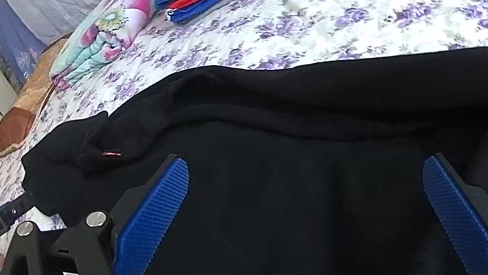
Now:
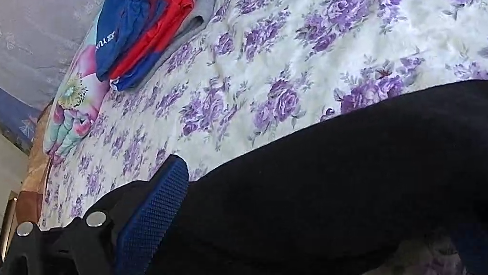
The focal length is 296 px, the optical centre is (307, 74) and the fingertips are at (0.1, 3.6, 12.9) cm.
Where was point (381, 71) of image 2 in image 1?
[419, 3]
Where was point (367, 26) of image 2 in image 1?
out of view
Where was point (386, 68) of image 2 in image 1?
[422, 2]
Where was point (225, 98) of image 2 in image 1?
[300, 19]
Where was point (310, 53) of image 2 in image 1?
out of view
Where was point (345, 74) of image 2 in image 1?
[398, 3]
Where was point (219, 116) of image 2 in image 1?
[296, 28]
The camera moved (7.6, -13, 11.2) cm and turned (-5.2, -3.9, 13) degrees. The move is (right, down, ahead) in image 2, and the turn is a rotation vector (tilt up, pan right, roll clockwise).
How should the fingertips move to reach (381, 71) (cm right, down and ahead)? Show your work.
Match in image 1: (419, 3)
Lens distortion: too large to triangulate
Depth ≈ 17.2 cm
Right of the camera = (x − centre x) × depth ÷ focal length = (381 − 307) × 17.2 ÷ 296 = 4.3 cm
Down from the camera = (y − centre y) × depth ÷ focal length = (71 − 74) × 17.2 ÷ 296 = -0.2 cm
Offset = (right, down, depth) − fingertips = (4.3, -0.2, 17.2) − (0.1, 3.6, 12.9) = (4.2, -3.8, 4.3) cm
Would closing now pinch that exact spot? no
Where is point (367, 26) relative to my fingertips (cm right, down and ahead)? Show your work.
Match in image 1: out of view, so can't triangulate
Depth ≈ 20.7 cm
Right of the camera = (x − centre x) × depth ÷ focal length = (367 − 307) × 20.7 ÷ 296 = 4.2 cm
Down from the camera = (y − centre y) × depth ÷ focal length = (26 − 74) × 20.7 ÷ 296 = -3.4 cm
Offset = (right, down, depth) − fingertips = (4.2, -3.4, 20.7) − (0.1, 3.6, 12.9) = (4.1, -7.0, 7.8) cm
Would closing now pinch that exact spot? no
